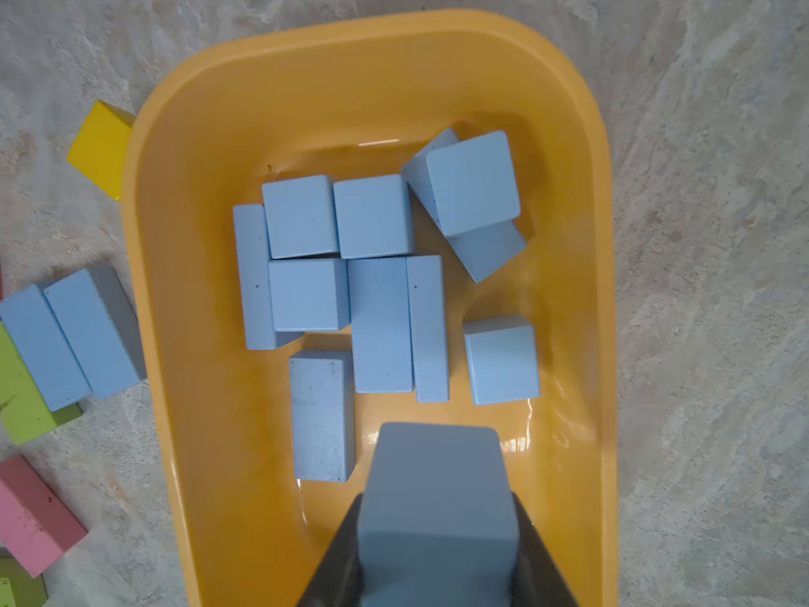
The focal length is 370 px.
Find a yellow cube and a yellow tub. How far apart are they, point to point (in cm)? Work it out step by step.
Yellow cube: pixel (100, 145), depth ≈ 16.4 cm
Yellow tub: pixel (322, 99), depth ≈ 14.7 cm
Offset in the image plane ≈ 10.5 cm
Depth offset = 16.4 - 14.7 = 1.7 cm
Total distance = √(offset in the image plane² + depth offset²) = √(10.5² + 1.7²) = 10.6 cm
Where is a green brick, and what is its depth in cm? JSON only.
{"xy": [12, 391], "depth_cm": 20.1}
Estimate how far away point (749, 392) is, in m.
0.183
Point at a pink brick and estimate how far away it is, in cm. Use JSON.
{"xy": [12, 501], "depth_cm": 20.9}
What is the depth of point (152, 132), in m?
0.125
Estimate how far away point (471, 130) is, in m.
0.172
